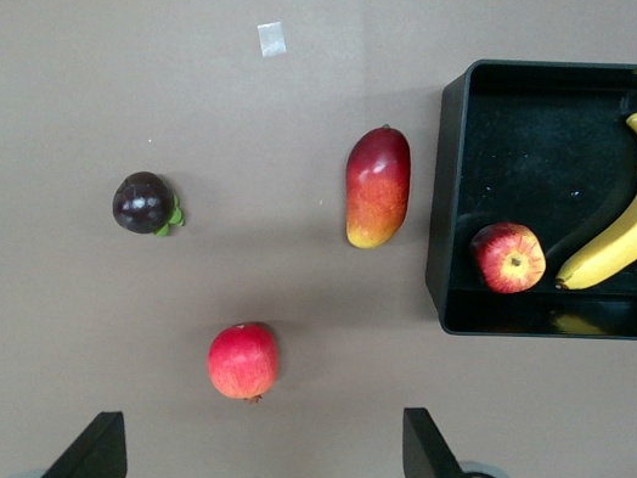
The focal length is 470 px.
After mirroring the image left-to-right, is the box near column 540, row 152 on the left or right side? left
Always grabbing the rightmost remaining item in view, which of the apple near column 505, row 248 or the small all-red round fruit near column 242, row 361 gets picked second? the small all-red round fruit
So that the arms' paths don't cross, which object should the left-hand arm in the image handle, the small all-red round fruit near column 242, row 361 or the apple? the small all-red round fruit
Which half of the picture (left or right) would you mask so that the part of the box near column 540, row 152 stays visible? left
